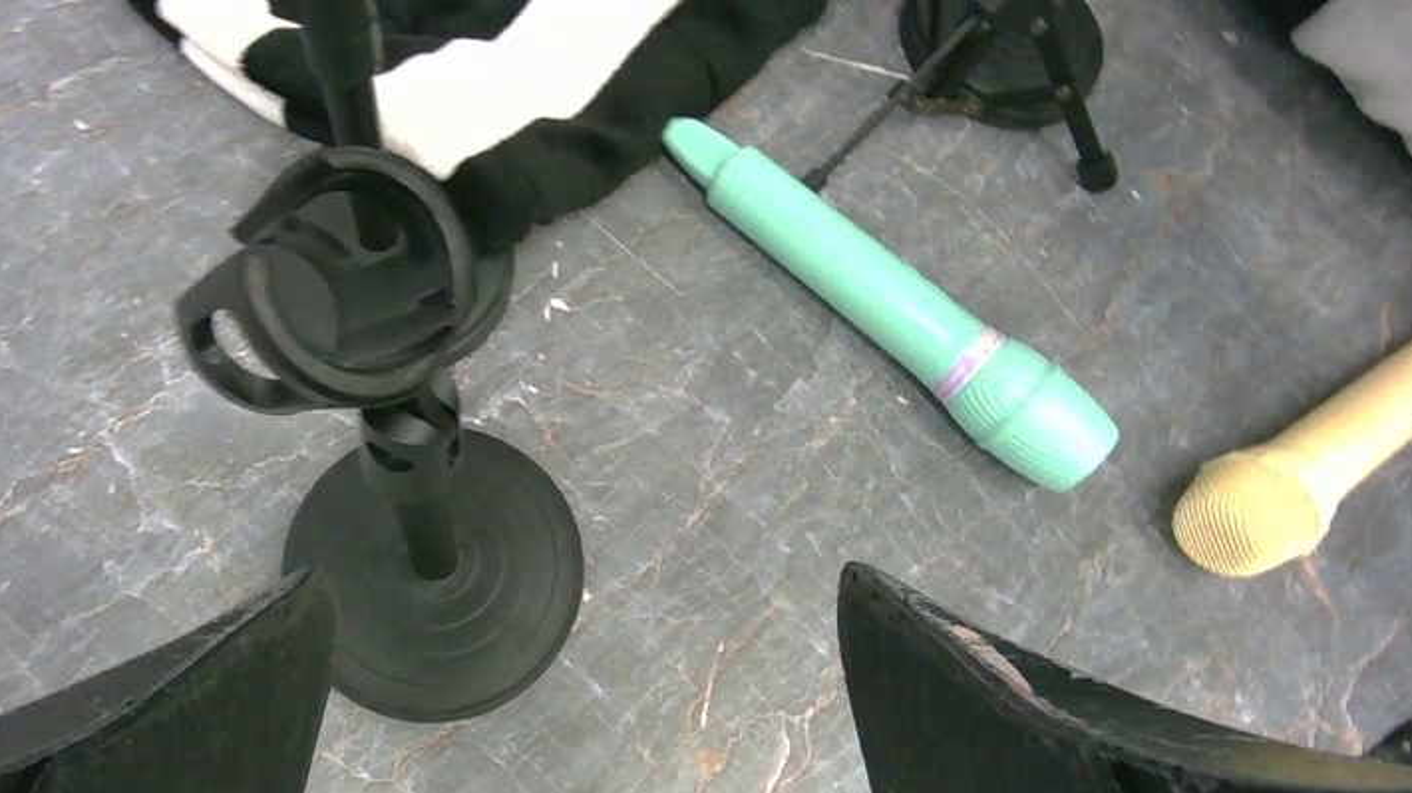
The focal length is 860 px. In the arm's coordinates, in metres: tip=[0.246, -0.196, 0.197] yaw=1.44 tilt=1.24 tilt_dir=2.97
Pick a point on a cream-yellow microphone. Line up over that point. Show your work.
Cream-yellow microphone: pixel (1265, 495)
Going straight down, the gripper lands at: (531, 703)
Gap right in the image ≈ 0.291 m
Gap up in the image ≈ 0.078 m
Image right, in the arm's axes = (cos(yaw), sin(yaw)) = (cos(1.44), sin(1.44)) = (0.130, 0.991)
Image up, in the arm's axes = (-sin(yaw), cos(yaw)) = (-0.991, 0.130)
Move = gap right * image right + gap up * image up = 0.291 * (0.130, 0.991) + 0.078 * (-0.991, 0.130) = (-0.039, 0.299) m
Target = tip + move = (0.246, -0.196) + (-0.039, 0.299) = (0.207, 0.103) m
Length of the move = sqrt((-0.039)^2 + 0.299^2) = 0.302 m
Lined up already (within 0.02 m)? 0.302 >= 0.02, so no
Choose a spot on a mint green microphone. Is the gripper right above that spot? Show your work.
Mint green microphone: pixel (1019, 406)
Going straight down, the gripper lands at: (531, 703)
Gap right in the image ≈ 0.191 m
Gap up in the image ≈ 0.112 m
Image right, in the arm's axes = (cos(yaw), sin(yaw)) = (cos(1.44), sin(1.44)) = (0.130, 0.991)
Image up, in the arm's axes = (-sin(yaw), cos(yaw)) = (-0.991, 0.130)
Move = gap right * image right + gap up * image up = 0.191 * (0.130, 0.991) + 0.112 * (-0.991, 0.130) = (-0.086, 0.204) m
Target = tip + move = (0.246, -0.196) + (-0.086, 0.204) = (0.160, 0.008) m
Length of the move = sqrt((-0.086)^2 + 0.204^2) = 0.221 m
Lined up (within 0.02 m)? 0.221 >= 0.02, so no
